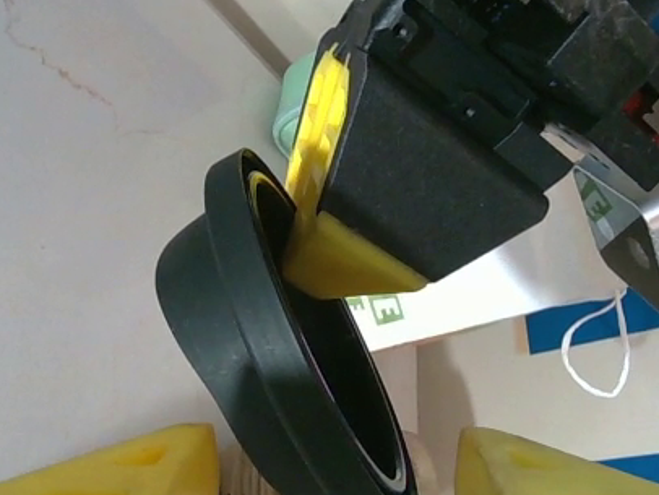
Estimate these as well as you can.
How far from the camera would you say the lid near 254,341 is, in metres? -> 0.110 metres
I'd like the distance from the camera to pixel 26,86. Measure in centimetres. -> 40.8 centimetres
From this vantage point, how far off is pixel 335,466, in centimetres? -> 11.6 centimetres
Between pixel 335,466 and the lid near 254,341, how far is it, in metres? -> 0.028 metres
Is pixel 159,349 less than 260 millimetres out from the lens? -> No
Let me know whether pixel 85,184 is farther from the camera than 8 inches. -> Yes
